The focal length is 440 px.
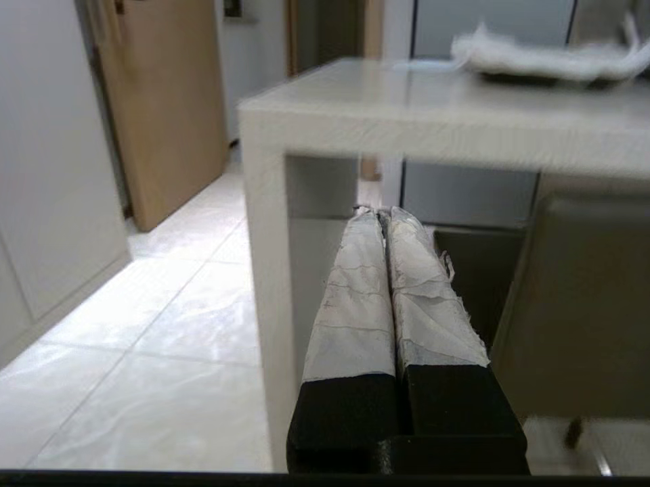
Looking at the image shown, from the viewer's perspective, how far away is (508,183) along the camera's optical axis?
2.074 m

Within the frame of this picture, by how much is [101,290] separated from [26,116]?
663 millimetres

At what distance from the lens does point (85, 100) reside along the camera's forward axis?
5.278 feet

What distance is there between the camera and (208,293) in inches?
66.18

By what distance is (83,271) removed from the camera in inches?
64.69

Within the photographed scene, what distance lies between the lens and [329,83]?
1.623ft

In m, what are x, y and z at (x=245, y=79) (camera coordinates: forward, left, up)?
(3.843, 0.687, 1.419)

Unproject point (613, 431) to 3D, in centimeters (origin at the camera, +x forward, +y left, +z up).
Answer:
(108.8, -74.2, -48.3)

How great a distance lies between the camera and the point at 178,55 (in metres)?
2.313

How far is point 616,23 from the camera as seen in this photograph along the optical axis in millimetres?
2263

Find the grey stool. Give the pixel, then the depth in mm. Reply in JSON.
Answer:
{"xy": [640, 305], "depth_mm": 399}

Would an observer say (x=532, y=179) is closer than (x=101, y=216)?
No

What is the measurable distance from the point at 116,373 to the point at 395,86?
119.7 centimetres

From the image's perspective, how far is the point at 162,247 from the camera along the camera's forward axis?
204.1 cm

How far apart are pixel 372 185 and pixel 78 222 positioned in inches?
66.19

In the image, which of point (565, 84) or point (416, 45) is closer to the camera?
point (565, 84)

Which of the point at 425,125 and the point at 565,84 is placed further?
the point at 565,84

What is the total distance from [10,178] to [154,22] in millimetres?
1123
